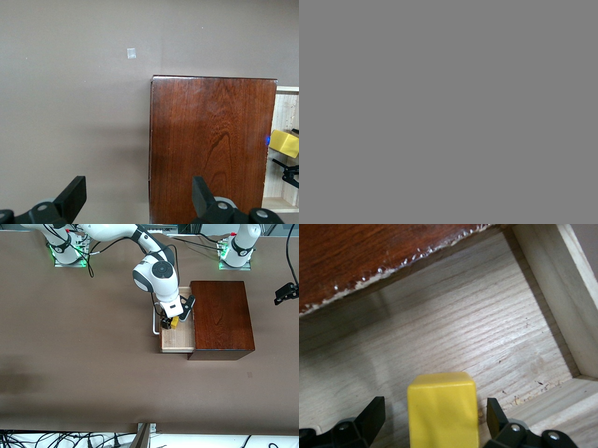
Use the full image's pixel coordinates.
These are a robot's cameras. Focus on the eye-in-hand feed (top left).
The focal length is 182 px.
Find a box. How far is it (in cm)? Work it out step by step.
Position in the image: (210, 149)
Edge pixels: (149, 149), (267, 153)
Apparent size = √((267 − 149)² + (153 − 149)²) = 118 px
Actual size ≈ 25.7 cm
Depth = focal length × actual size / apparent size = 182 × 25.7 / 118 = 39.6 cm
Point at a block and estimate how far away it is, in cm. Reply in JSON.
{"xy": [284, 142], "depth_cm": 43.7}
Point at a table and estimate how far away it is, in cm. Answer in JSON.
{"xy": [74, 117], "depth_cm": 57.3}
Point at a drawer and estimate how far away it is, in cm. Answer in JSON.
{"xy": [284, 111], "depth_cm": 47.7}
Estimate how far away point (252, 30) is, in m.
0.556
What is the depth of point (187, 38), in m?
0.552
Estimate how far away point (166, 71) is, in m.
0.563
